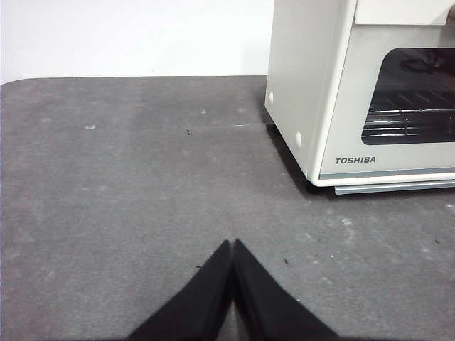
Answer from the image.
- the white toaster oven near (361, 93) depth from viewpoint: 10.7 inches
